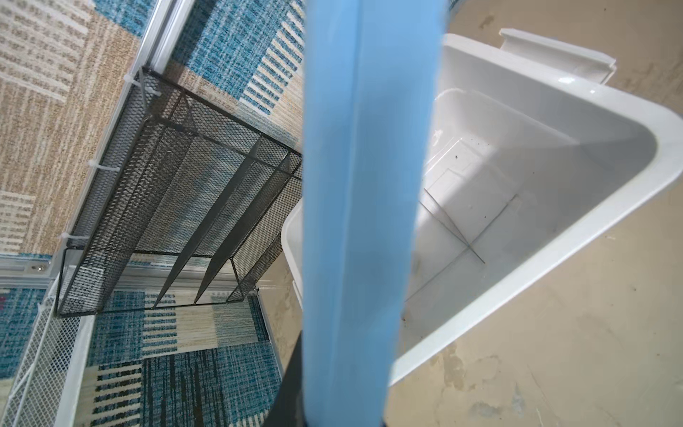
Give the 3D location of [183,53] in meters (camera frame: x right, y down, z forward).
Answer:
(-0.212, -0.209, 0.351)

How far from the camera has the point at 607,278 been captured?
0.260 meters

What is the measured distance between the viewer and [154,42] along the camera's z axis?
0.961ft

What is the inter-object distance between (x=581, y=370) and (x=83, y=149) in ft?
2.275

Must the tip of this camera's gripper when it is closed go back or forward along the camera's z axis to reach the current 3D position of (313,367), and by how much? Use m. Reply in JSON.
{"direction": "back", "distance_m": 0.039}

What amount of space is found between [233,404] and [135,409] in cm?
16.8

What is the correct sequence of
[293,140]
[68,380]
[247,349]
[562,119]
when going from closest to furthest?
[562,119] < [68,380] < [293,140] < [247,349]

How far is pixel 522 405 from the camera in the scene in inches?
10.95

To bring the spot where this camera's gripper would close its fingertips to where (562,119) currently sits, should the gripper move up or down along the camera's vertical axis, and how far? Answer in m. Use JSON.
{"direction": "up", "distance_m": 0.128}

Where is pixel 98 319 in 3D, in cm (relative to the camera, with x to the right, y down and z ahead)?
(-42.9, 20.0, 44.8)

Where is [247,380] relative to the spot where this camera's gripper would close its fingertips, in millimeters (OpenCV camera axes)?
(-179, 316, 442)

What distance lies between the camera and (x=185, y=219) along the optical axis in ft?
1.701

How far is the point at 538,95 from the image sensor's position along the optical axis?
0.749 ft

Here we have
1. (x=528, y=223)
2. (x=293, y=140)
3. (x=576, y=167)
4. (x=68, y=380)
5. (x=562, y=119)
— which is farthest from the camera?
(x=293, y=140)

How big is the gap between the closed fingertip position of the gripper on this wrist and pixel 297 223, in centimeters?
27.8

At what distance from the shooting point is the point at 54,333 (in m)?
0.358

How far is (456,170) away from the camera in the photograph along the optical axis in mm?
387

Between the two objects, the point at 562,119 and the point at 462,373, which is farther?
the point at 462,373

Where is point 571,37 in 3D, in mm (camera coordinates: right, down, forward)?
(334, -214, 326)

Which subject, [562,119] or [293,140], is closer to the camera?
[562,119]

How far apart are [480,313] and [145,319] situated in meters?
0.605

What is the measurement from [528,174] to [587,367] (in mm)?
211

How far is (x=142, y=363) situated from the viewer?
1.454 feet

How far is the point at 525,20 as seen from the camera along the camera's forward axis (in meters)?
0.369

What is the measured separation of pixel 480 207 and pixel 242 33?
0.437 meters

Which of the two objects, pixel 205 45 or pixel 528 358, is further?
pixel 205 45

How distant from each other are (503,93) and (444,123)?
115 mm
